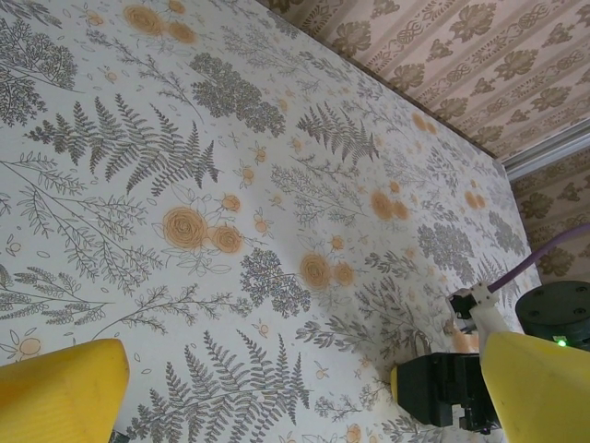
Question: Can you tell if the table located at x=277, y=185 is closer to the camera than point x=102, y=68?
Answer: no

Question: Can you tell if point x=126, y=186 is closer to the camera than point x=501, y=177?
Answer: yes

Question: Can you tell if point x=369, y=77 is closer to the camera than point x=367, y=394?
Answer: no

Question: Can you tell if point x=562, y=384 is closer to the camera than point x=121, y=159?
Answer: yes

Question: Q: distance between the table located at x=277, y=185 and point x=367, y=394? Give it in cm. Tell me briefly.
Answer: About 24.3 centimetres apart.

Question: how far is point x=369, y=77 from point x=126, y=186 in real life
Give it in cm. Tell me briefly.
Answer: About 48.7 centimetres.

